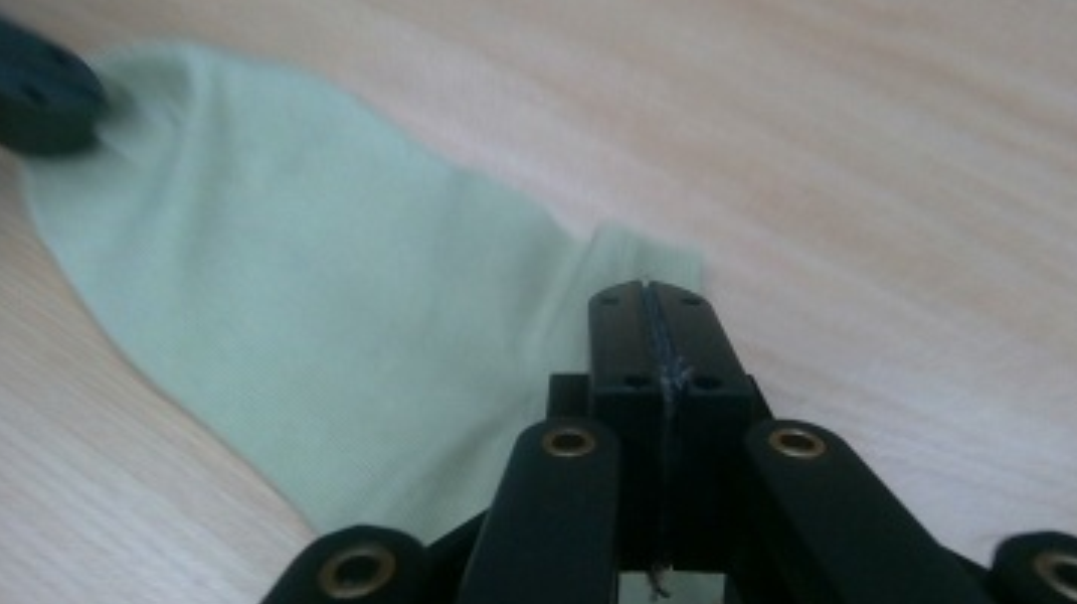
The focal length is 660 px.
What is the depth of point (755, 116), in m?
0.17
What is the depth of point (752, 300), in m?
0.15
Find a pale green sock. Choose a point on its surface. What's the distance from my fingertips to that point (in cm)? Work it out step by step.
Where the fingertips would meet: pixel (630, 348), depth ≈ 11.2 cm
Pale green sock: pixel (342, 291), depth ≈ 14.3 cm
Forward = object depth − fingertip depth = 14.3 − 11.2 = 3.1 cm
Right of the fingertips ≈ -6.0 cm
Down from the fingertips ≈ -1.1 cm
Distance = √(forward² + right² + down²) = √(3.1² + (-6.0)² + (-1.1)²) = 6.8 cm
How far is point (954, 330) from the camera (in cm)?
14.5
